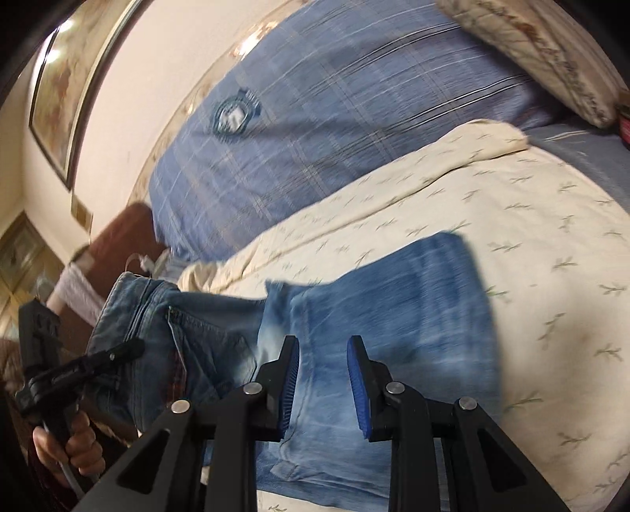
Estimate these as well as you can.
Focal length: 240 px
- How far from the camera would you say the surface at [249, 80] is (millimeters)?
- 400 mm from the camera.
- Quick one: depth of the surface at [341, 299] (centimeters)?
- About 19.8 cm.
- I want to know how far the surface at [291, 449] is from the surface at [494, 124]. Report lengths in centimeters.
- About 45.9 cm apart.
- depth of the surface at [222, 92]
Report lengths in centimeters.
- Roughly 43.5 cm from the viewpoint.
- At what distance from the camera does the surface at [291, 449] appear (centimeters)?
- I'd estimate 16.1 cm.
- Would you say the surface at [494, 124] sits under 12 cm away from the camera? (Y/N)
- N
